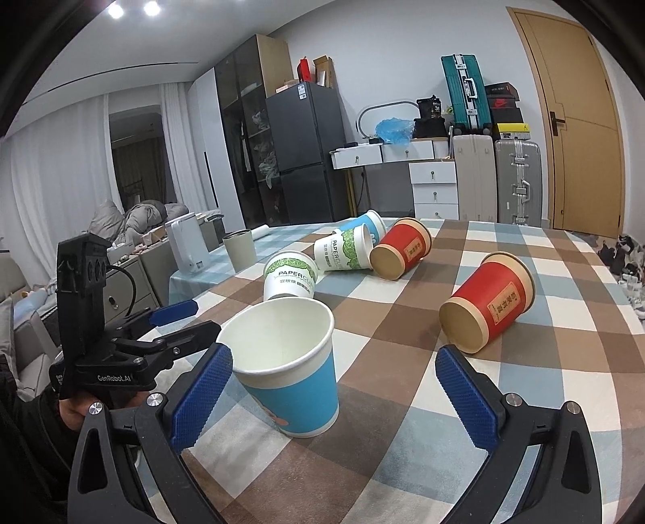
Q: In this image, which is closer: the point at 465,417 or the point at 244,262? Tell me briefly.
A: Looks like the point at 465,417.
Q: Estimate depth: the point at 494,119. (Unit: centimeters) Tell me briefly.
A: Roughly 126 centimetres from the viewpoint.
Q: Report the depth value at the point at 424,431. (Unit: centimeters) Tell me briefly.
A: About 14 centimetres.
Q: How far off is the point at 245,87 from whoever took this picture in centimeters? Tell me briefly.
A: 205 centimetres.
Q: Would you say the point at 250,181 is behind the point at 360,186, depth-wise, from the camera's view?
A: yes
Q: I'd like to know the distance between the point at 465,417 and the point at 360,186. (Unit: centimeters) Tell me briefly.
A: Around 243 centimetres.
